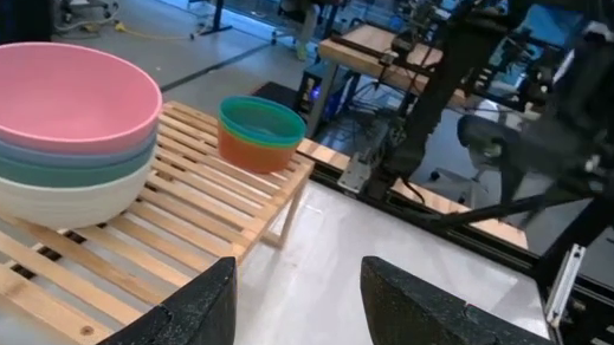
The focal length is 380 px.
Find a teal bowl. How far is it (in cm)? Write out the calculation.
Location: (259, 121)
Endpoints: (220, 108), (303, 135)
Span in the image = sqrt((303 - 220)**2 + (135 - 108)**2) = 87 px
True span ~ 11.5 cm
Distance from the camera = focal length * true span / span in the image = 380 * 11.5 / 87 = 50.2 cm
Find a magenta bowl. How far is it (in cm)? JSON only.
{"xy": [57, 97], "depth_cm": 34.7}
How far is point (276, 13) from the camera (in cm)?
486.6
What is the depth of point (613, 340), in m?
0.757
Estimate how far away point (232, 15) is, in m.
5.034
